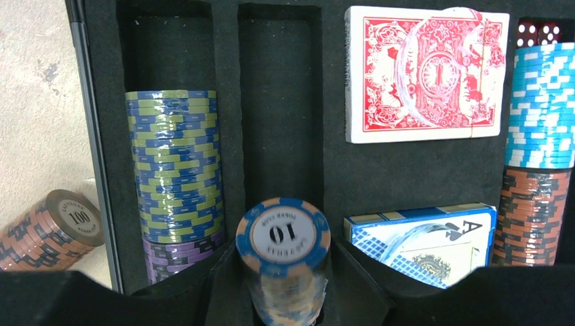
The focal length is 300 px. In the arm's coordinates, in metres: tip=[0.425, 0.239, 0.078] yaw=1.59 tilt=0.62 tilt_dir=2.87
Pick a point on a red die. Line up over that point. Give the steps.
Red die: pixel (527, 27)
Spot straight below the gripper: (288, 239)
Gap right in the image ≈ 0.146 m
Gap up in the image ≈ 0.111 m
Image right, in the arm's axes = (cos(yaw), sin(yaw)) = (cos(1.59), sin(1.59)) = (-0.019, 1.000)
Image up, in the arm's axes = (-sin(yaw), cos(yaw)) = (-1.000, -0.019)
Move = gap right × image right + gap up × image up = 0.146 × (-0.019, 1.000) + 0.111 × (-1.000, -0.019) = (-0.114, 0.144) m
New position = tip + move = (0.425, 0.239) + (-0.114, 0.144) = (0.311, 0.383) m
Length of the move = √((-0.114)² + 0.144²) = 0.184 m
Lined up to begin with (within 0.02 m)? 0.184 ≥ 0.02, so no
